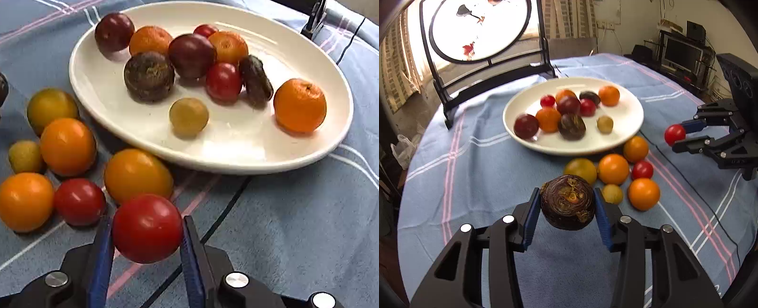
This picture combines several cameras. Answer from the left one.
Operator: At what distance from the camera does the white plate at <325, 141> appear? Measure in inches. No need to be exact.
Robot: About 8 inches from the camera.
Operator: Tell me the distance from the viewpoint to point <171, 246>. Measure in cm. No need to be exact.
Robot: Roughly 11 centimetres.
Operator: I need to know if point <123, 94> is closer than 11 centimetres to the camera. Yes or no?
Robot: no
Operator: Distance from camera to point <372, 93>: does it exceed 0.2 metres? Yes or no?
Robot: yes
